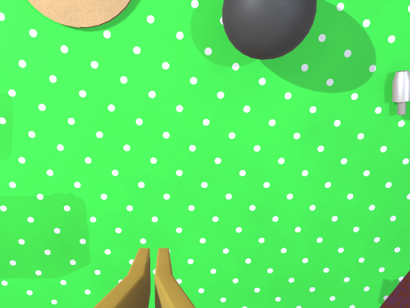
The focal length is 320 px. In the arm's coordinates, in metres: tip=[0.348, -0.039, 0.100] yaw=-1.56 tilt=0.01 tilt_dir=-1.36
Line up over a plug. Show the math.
Plug: at (401, 90)
Going straight down, the gripper lands at: (165, 169)
Gap right in the picture ~ 0.173 m
Gap up in the picture ~ 0.064 m
Picture right, in the arm's axes = (cos(yaw), sin(yaw)) = (cos(-1.56), sin(-1.56)) = (0.011, -1.000)
Picture up, in the arm's axes = (-sin(yaw), cos(yaw)) = (1.000, 0.011)
Move = gap right * picture right + gap up * picture up = 0.173 * (0.011, -1.000) + 0.064 * (1.000, 0.011) = (0.066, -0.172) m
New position = tip + move = (0.348, -0.039) + (0.066, -0.172) = (0.414, -0.211) m
Length of the move = sqrt(0.066**2 + (-0.172)**2) = 0.184 m
Lined up before moving (within 0.02 m)? 0.184 >= 0.02, so no
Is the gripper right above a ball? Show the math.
Ball: at (267, 26)
Going straight down, the gripper lands at: (165, 169)
Gap right in the picture ~ 0.059 m
Gap up in the picture ~ 0.100 m
Picture right, in the arm's axes = (cos(yaw), sin(yaw)) = (cos(-1.56), sin(-1.56)) = (0.011, -1.000)
Picture up, in the arm's axes = (-sin(yaw), cos(yaw)) = (1.000, 0.011)
Move = gap right * picture right + gap up * picture up = 0.059 * (0.011, -1.000) + 0.100 * (1.000, 0.011) = (0.101, -0.058) m
New position = tip + move = (0.348, -0.039) + (0.101, -0.058) = (0.449, -0.097) m
Length of the move = sqrt(0.101**2 + (-0.058)**2) = 0.116 m
Lined up (within 0.02 m)? 0.116 >= 0.02, so no
